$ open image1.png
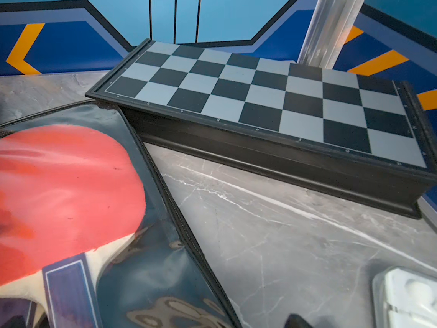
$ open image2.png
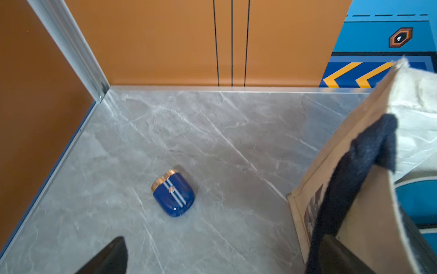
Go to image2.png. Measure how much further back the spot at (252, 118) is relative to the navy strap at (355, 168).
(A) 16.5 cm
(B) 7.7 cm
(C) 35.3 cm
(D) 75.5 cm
(C) 35.3 cm
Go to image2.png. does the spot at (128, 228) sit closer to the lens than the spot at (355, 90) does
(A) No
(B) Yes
(B) Yes
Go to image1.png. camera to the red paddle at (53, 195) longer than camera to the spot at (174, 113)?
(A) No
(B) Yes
(A) No
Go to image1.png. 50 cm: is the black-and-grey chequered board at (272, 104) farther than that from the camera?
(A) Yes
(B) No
(B) No
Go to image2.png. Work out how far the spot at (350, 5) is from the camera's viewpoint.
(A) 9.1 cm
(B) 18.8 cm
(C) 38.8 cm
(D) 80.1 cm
(C) 38.8 cm
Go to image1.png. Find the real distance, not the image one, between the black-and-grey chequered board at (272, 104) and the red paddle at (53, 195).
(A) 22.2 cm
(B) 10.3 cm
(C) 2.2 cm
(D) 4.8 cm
(A) 22.2 cm
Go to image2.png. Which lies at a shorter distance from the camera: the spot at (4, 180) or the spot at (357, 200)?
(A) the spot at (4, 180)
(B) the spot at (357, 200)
(B) the spot at (357, 200)
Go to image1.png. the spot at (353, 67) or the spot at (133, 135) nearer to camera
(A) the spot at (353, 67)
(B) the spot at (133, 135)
(B) the spot at (133, 135)
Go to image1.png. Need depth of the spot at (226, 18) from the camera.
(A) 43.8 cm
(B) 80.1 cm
(A) 43.8 cm
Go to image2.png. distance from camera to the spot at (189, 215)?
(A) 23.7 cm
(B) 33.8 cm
(B) 33.8 cm
